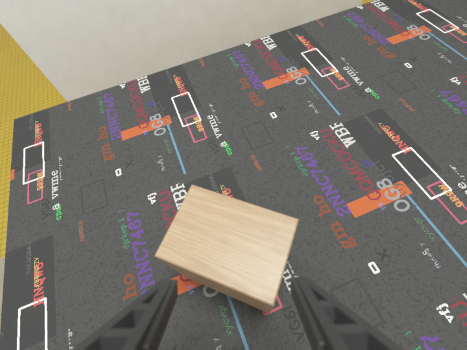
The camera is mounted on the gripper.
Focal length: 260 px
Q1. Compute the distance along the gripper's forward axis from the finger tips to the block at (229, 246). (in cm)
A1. 6.6 cm.

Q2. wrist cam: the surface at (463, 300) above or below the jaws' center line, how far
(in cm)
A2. Down: 7.0 cm.

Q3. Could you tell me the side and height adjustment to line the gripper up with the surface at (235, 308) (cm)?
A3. Right: 0.1 cm; down: 8.4 cm.

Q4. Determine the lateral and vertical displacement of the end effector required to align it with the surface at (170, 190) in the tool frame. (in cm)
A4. Left: 6.8 cm; up: 0.3 cm.

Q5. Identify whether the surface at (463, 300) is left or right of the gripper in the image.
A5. Right.

